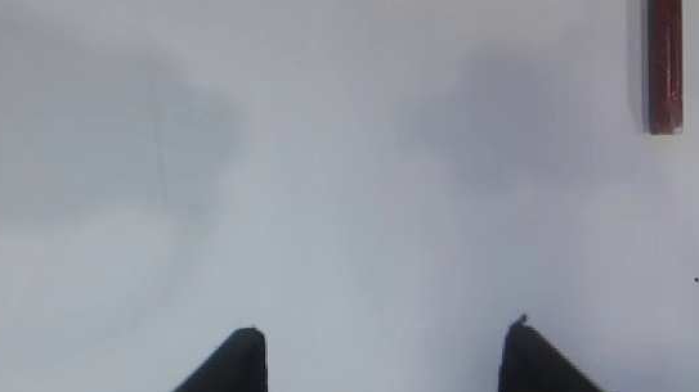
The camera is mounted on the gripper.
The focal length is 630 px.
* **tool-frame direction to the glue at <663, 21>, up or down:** Up.
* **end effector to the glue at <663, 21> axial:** 20.5 centimeters.
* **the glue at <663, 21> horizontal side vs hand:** Right.
